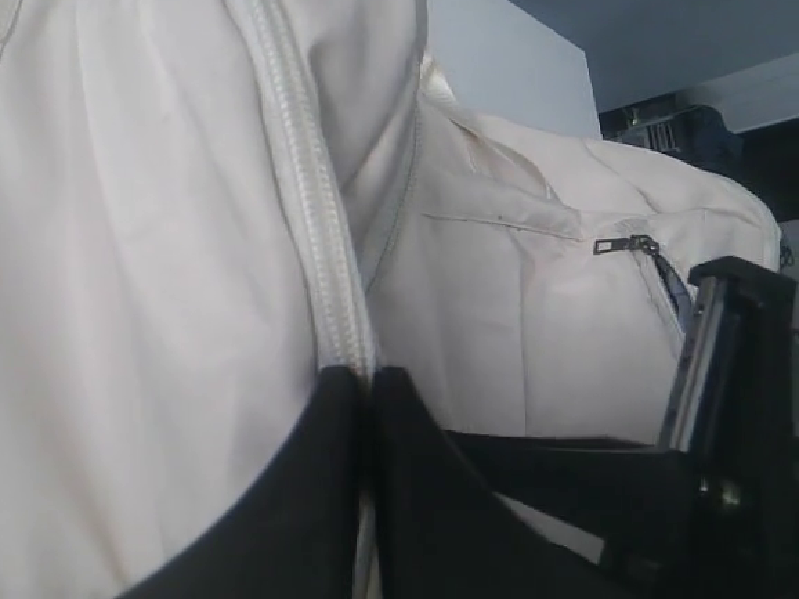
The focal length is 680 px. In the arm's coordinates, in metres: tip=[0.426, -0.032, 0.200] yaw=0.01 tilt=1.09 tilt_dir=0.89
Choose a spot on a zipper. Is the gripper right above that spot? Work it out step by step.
Zipper: at (678, 293)
Where the gripper would land: (14, 457)
Offset right in the image ≈ 0.304 m
Offset up in the image ≈ 0.100 m
Image right, in the arm's axes = (cos(yaw), sin(yaw)) = (cos(0.01), sin(0.01)) = (1.000, 0.010)
Image up, in the arm's axes = (-sin(yaw), cos(yaw)) = (-0.010, 1.000)
Move = offset right × image right + offset up × image up = 0.304 × (1.000, 0.010) + 0.100 × (-0.010, 1.000) = (0.303, 0.103) m
Goal = tip + move = (0.426, -0.032) + (0.303, 0.103) = (0.729, 0.071) m
Distance to move = √(0.303² + 0.103²) = 0.320 m
Lined up (within 0.02 m)? 0.320 ≥ 0.02, so no
